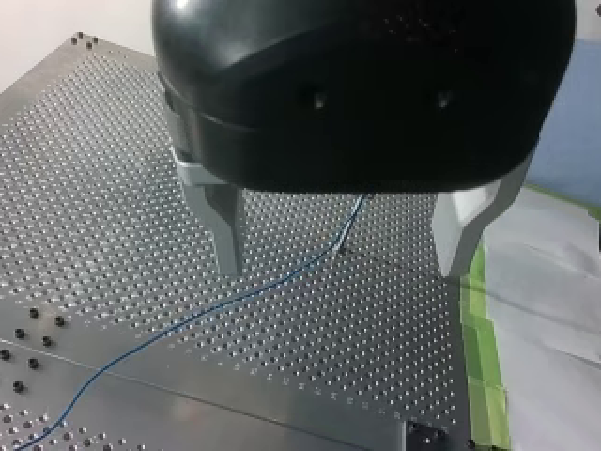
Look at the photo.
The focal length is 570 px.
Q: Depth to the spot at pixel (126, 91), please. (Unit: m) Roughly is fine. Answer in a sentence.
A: In this image, the depth of the spot at pixel (126, 91) is roughly 1.05 m.
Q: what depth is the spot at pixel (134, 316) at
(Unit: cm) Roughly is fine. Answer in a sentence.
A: The spot at pixel (134, 316) is at a depth of 68 cm.
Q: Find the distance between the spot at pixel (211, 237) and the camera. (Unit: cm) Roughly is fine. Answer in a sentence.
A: The distance from the camera to the spot at pixel (211, 237) is 82 cm.
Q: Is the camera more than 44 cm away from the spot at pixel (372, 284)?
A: yep
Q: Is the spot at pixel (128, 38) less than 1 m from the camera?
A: nope
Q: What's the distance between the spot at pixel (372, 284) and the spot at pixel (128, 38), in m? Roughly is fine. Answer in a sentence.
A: distance from the spot at pixel (372, 284) to the spot at pixel (128, 38) is roughly 1.15 m
